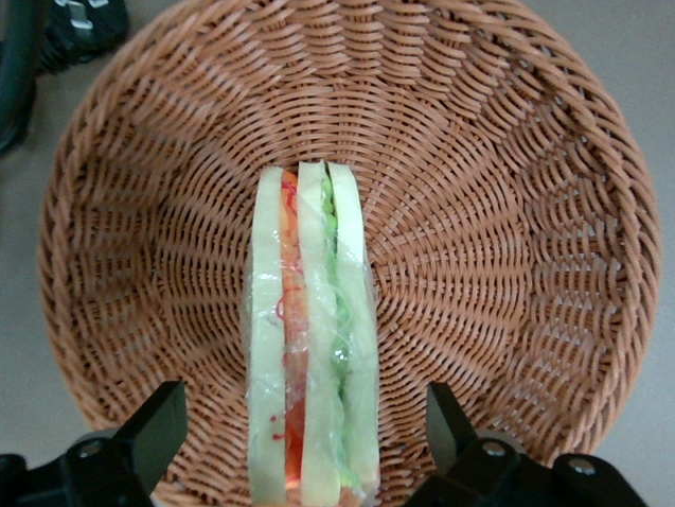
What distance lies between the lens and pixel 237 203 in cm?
22.5

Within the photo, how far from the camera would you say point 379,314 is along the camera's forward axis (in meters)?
0.233

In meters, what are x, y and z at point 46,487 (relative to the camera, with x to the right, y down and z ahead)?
(-0.070, 0.056, 0.098)

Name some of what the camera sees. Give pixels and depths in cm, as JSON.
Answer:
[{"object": "wrapped sandwich", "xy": [312, 349], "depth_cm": 15.0}]

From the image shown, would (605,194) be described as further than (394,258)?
No

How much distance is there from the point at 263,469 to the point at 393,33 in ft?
0.624

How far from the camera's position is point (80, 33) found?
21.3 cm

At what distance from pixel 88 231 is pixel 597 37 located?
28.8 centimetres

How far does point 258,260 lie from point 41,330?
0.623 feet

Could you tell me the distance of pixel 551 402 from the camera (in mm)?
209

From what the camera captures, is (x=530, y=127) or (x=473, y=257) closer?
(x=530, y=127)

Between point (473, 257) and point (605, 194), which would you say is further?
point (473, 257)

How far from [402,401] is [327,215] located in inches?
4.95

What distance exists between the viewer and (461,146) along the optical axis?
0.715ft

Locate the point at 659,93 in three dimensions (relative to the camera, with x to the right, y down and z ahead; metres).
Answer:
(0.178, -0.088, 0.227)

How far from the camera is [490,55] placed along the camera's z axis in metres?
0.183

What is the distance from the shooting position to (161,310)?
24.6 centimetres

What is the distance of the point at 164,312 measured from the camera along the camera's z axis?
0.245 metres
